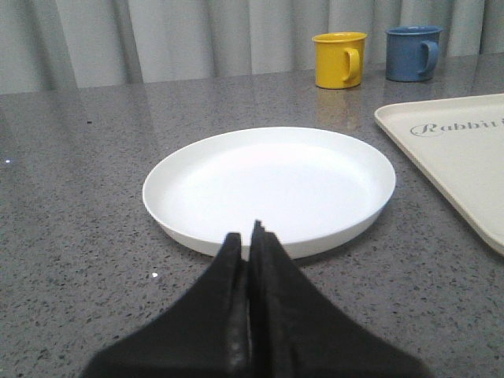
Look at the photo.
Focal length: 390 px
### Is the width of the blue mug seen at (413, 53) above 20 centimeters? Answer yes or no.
No

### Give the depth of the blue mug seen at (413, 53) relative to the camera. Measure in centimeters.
~53.9 centimeters

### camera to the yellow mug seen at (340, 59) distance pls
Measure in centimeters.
~53.6 centimeters

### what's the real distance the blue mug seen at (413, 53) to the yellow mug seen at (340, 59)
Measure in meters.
~0.101 meters

